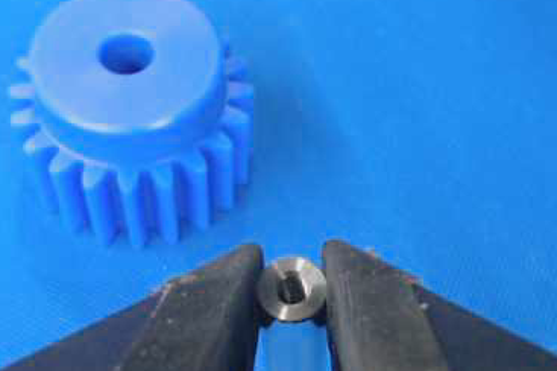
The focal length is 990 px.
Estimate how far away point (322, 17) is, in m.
0.317
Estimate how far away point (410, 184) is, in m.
0.285
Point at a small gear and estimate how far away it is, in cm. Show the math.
Location: (135, 105)
Edge pixels: (25, 159), (245, 69)
Size in the image = sqrt((245 - 25)^2 + (159 - 69)^2) = 238 px
Real size ≈ 6.2 cm
Depth = focal length * real size / size in the image = 990 * 6.2 / 238 = 25.8 cm
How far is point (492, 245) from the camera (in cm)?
27.5
